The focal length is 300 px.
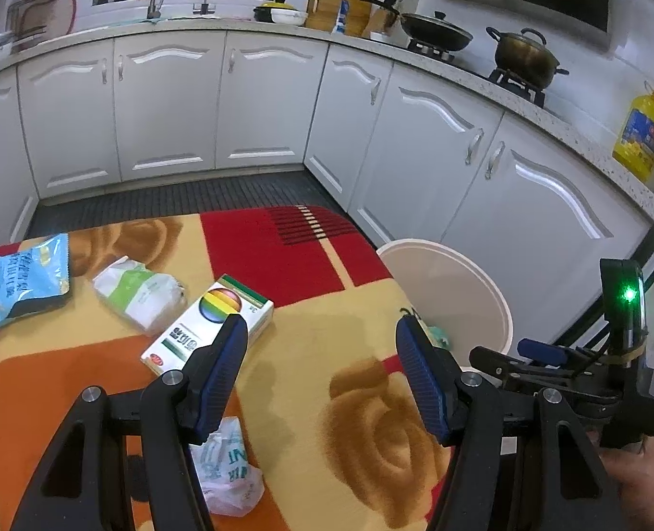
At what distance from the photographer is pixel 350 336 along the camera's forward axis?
0.258m

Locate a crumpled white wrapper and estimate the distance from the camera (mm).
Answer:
[229, 469], 132 mm

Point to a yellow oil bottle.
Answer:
(642,134)

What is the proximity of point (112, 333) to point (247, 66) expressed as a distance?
3.880ft

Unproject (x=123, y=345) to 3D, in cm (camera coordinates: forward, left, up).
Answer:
(19.5, 16.6, -6.8)

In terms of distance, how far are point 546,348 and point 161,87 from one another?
133.1cm

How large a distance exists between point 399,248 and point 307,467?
391 mm

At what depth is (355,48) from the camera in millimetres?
921

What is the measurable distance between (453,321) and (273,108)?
1.148m

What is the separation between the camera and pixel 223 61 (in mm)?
921

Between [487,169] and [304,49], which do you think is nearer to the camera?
[487,169]

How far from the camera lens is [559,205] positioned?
1.611 feet

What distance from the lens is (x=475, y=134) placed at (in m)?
0.640

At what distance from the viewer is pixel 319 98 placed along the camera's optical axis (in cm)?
122.3

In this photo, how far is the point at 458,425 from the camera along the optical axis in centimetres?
6.5

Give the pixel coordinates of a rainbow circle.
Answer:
(218, 303)

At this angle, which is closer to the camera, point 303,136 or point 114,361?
point 114,361

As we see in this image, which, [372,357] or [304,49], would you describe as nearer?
[372,357]

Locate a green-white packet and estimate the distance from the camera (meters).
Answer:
(138,289), 0.207 meters

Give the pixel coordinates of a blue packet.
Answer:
[30, 277]

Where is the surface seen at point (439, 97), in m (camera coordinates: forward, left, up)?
(0.700, -0.323, 0.474)

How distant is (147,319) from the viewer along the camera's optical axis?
0.654ft
